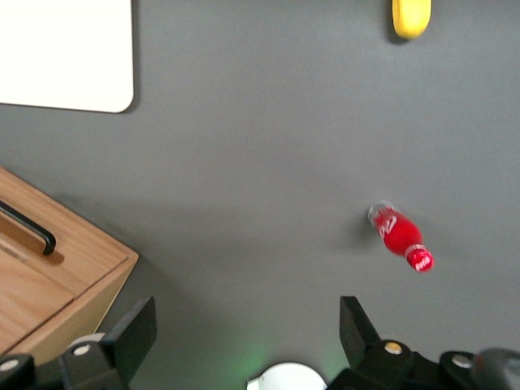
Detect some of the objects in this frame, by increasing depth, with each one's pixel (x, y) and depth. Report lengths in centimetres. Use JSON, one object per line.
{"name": "wooden drawer box", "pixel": [47, 302], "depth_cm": 40.9}
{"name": "red bottle", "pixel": [397, 232], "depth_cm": 43.0}
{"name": "white board", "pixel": [77, 54], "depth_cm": 52.4}

